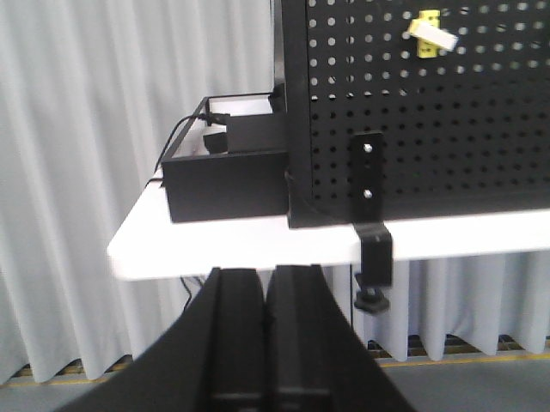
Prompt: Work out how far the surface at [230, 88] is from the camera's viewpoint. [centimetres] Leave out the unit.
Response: 111.5

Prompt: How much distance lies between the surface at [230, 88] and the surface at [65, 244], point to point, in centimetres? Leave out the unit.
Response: 63.9

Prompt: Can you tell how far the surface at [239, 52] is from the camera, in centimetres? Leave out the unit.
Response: 108.5

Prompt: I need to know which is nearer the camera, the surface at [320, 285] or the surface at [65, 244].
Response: surface at [320, 285]

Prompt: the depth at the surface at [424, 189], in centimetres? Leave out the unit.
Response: 40.6

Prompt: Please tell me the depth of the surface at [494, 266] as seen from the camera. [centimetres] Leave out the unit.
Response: 123.1

